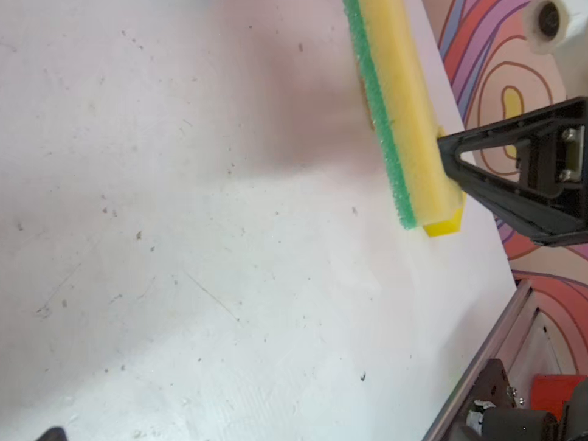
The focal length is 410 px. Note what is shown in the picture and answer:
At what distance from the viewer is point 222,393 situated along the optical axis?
0.221m

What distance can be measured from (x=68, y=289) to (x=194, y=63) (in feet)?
0.497

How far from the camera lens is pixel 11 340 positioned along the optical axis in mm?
155

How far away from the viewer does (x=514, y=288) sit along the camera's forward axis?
0.585 meters

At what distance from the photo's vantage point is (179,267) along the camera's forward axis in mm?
217

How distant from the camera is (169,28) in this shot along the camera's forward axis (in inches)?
9.72

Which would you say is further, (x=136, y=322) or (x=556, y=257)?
(x=556, y=257)

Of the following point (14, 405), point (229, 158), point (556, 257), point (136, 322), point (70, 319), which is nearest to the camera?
point (14, 405)

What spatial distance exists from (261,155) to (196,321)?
0.386 ft

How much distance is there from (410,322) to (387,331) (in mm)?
41

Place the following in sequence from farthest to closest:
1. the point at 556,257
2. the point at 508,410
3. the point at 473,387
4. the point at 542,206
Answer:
1. the point at 556,257
2. the point at 473,387
3. the point at 508,410
4. the point at 542,206

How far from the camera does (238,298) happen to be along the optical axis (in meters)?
0.243

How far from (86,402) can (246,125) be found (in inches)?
7.16

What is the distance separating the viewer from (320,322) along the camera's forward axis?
0.949 ft

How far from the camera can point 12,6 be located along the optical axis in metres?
0.181

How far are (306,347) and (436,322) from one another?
185 millimetres

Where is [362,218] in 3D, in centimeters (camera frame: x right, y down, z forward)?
(5.7, -0.2, 35.6)

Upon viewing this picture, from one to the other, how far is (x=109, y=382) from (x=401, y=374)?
0.246m

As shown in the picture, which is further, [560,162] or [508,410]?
[508,410]

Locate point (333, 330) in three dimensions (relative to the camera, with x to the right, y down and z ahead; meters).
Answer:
(0.027, 0.074, 0.298)

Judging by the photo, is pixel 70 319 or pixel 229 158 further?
pixel 229 158

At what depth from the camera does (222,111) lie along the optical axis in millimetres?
265

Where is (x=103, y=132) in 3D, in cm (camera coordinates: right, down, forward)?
(-9.8, -4.2, 20.1)
